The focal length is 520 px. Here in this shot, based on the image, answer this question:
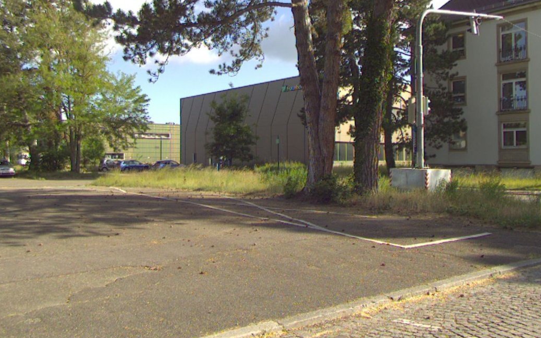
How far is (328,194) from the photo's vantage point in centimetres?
1505

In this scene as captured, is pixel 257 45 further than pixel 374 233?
Yes

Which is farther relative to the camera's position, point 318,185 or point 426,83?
point 426,83

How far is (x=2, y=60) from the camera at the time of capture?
40.0 metres

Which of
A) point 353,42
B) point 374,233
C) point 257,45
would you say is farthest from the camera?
point 353,42

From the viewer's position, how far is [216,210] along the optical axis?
12.2 meters

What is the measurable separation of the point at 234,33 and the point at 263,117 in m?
47.8

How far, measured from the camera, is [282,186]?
53.0 feet

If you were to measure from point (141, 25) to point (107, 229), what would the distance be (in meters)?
5.51

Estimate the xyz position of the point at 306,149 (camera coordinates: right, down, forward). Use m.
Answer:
(1.06, -0.60, 16.28)

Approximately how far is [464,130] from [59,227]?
38.6m

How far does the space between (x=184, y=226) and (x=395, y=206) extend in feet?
19.3

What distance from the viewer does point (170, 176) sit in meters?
23.5

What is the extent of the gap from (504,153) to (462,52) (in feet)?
27.0

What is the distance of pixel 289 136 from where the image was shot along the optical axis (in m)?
57.8

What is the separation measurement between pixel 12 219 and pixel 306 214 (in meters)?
6.29

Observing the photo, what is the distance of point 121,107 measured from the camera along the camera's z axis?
39079mm

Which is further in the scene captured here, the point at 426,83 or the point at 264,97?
the point at 264,97

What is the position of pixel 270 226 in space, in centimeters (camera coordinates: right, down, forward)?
(-2, 106, 1006)

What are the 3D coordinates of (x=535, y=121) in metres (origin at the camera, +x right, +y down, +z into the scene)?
(18.29, -3.25, 38.69)

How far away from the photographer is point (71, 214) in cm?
1076

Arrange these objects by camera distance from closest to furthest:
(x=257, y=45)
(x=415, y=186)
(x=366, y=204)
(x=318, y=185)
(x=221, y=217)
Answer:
(x=221, y=217), (x=366, y=204), (x=318, y=185), (x=415, y=186), (x=257, y=45)

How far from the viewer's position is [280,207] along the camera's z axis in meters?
13.2
